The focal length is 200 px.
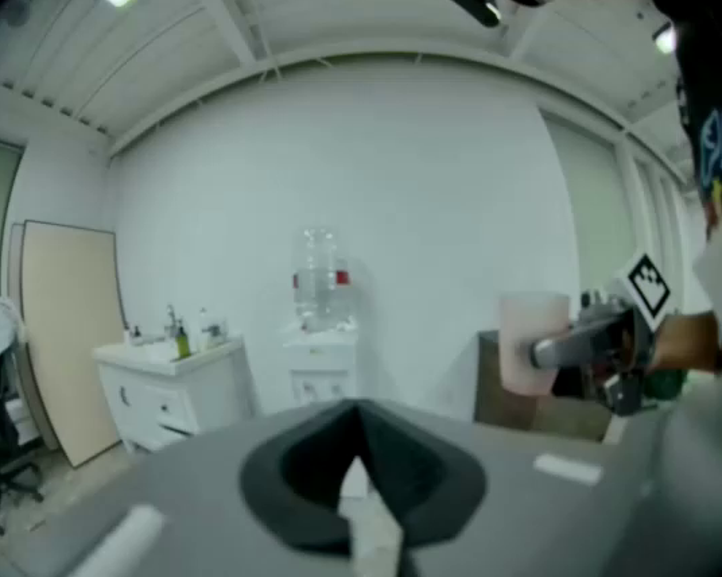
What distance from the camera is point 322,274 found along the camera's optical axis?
2.668 feet

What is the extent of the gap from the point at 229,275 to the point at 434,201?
1.281 metres

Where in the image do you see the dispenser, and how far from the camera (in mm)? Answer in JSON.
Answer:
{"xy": [317, 359], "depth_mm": 734}

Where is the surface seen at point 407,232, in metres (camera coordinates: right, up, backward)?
(0.251, 0.304, -1.071)

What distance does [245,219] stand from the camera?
3.649 feet

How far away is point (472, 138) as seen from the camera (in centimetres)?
105.1

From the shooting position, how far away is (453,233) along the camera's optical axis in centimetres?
106.0

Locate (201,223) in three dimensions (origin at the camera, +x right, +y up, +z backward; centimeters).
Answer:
(-107.1, 45.4, -112.9)

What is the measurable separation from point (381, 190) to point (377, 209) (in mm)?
116

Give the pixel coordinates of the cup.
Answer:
[528, 339]

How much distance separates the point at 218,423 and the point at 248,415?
0.311 metres

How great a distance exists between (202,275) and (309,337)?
0.928m

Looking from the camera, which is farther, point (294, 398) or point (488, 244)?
point (488, 244)

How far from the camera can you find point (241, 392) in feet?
3.523

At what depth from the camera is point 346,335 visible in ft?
2.744

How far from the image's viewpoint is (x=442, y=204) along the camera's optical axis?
1062 millimetres

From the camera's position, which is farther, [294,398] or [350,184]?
[350,184]

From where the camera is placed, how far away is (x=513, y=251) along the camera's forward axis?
1042 mm

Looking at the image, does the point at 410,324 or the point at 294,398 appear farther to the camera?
the point at 410,324
